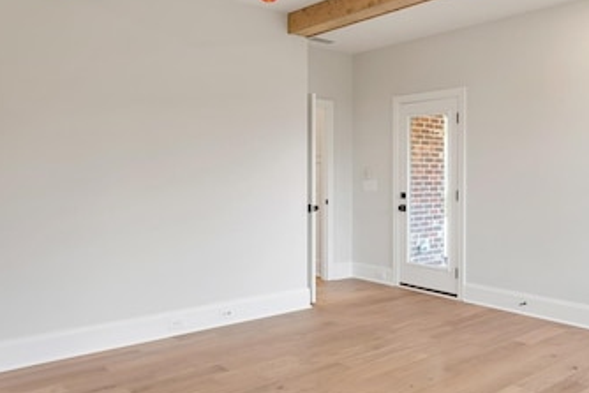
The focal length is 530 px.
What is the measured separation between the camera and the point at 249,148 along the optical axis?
4.97 meters

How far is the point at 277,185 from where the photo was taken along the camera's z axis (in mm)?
5154

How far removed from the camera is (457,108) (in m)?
5.45

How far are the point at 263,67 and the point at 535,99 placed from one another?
2.58m

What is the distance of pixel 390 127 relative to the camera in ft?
20.5

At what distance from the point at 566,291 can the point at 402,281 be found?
2016 millimetres

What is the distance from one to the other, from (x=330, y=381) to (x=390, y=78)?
3905 millimetres

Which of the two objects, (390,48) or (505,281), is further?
(390,48)

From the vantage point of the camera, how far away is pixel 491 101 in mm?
5130

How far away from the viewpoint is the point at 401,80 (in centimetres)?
608

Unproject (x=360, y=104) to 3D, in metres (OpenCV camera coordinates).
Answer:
(0.86, -1.17, 6.65)

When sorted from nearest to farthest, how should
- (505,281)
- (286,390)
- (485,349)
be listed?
(286,390) → (485,349) → (505,281)

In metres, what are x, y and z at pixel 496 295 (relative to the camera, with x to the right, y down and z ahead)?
(2.03, 0.99, 5.12)

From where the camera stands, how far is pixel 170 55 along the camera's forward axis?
4512mm

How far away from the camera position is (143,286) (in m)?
4.44

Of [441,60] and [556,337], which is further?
[441,60]

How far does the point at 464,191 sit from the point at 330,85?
2235 millimetres

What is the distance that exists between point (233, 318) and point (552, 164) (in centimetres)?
323

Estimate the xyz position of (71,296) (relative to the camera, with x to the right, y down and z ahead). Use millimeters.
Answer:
(-1614, 735, 4133)

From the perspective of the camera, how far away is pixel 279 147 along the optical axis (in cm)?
515

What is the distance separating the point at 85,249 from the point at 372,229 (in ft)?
11.4

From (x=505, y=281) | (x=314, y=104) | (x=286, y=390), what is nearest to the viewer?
(x=286, y=390)
